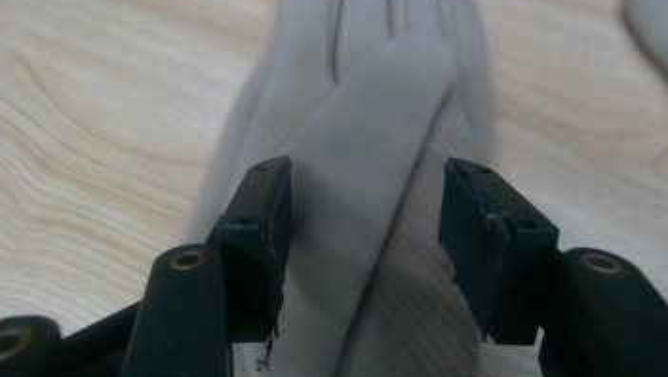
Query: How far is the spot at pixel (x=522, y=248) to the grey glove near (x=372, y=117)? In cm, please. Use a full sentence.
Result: The actual distance between the spot at pixel (x=522, y=248) and the grey glove near (x=372, y=117) is close to 5.6 cm.
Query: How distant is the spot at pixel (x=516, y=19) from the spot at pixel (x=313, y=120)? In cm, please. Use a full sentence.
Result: The distance separating the spot at pixel (x=313, y=120) and the spot at pixel (x=516, y=19) is roughly 9.4 cm.
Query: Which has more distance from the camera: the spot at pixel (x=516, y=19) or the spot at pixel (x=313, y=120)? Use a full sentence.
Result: Of the spot at pixel (x=313, y=120) and the spot at pixel (x=516, y=19), the more distant from the viewpoint is the spot at pixel (x=516, y=19).
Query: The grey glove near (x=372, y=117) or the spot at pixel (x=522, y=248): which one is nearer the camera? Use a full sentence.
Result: Comparing how far the grey glove near (x=372, y=117) and the spot at pixel (x=522, y=248) are from the camera, the nearer is the spot at pixel (x=522, y=248).
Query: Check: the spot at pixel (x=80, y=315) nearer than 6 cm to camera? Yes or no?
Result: no
